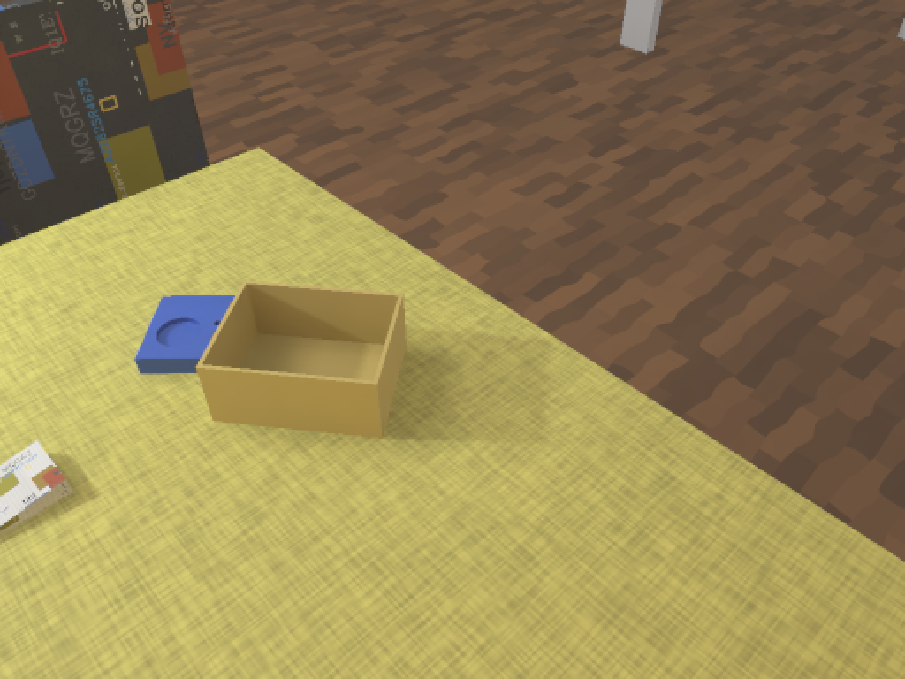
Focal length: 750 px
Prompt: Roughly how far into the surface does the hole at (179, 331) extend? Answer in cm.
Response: 0.5

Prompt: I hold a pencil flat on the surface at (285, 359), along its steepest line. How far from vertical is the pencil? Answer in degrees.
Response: 90

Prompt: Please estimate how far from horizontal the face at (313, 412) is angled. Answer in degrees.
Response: 90

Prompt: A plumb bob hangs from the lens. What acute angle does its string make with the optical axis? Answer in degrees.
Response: 48

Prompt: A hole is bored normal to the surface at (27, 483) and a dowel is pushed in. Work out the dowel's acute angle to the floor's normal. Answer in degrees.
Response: 8

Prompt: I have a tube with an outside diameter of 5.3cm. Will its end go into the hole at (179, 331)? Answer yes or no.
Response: No

